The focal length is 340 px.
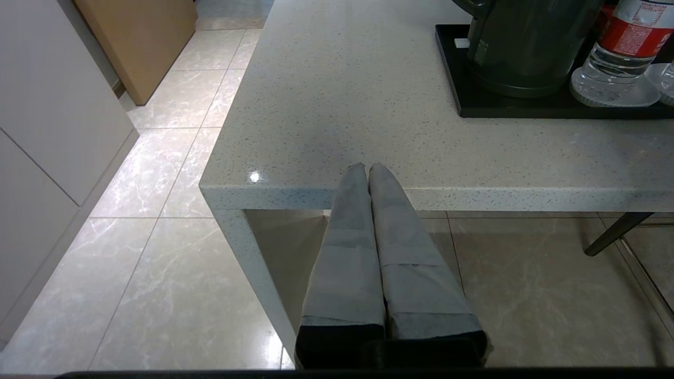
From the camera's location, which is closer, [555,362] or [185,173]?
[555,362]

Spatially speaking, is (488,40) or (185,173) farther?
(185,173)

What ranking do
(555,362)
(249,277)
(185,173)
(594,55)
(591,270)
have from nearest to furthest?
(594,55) → (249,277) → (555,362) → (591,270) → (185,173)

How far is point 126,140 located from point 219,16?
5.072ft

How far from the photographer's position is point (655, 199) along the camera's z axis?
0.363m

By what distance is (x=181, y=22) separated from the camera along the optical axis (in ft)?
7.677

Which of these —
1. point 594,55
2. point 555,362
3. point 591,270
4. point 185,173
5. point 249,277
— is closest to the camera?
point 594,55

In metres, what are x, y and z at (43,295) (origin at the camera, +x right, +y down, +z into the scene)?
(-1.044, 0.355, 1.213)

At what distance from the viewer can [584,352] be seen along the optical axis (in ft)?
3.315

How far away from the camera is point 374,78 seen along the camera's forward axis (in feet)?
1.654

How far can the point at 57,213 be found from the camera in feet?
4.209

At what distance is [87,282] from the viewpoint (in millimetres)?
1233

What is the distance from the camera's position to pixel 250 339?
3.548 feet

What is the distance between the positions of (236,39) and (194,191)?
1.481 meters

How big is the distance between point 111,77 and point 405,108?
199.3 centimetres

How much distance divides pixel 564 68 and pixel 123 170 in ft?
5.780

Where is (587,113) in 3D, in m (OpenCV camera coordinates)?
(0.313, -0.103, 0.421)

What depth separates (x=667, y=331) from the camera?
1036mm

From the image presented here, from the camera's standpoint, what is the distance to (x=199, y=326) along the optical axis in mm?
1115

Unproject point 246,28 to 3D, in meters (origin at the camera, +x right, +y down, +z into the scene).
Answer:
(-0.690, -1.283, 2.596)

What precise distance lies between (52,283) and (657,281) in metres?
2.121

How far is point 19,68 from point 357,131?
4.420ft

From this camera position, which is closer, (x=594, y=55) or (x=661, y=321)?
(x=594, y=55)
